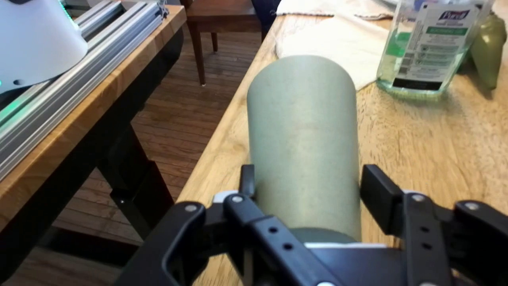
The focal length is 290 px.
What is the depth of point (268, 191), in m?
0.145
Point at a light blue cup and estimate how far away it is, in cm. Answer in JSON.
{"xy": [304, 139], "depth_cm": 14.8}
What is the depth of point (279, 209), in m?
0.138
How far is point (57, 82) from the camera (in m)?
0.362
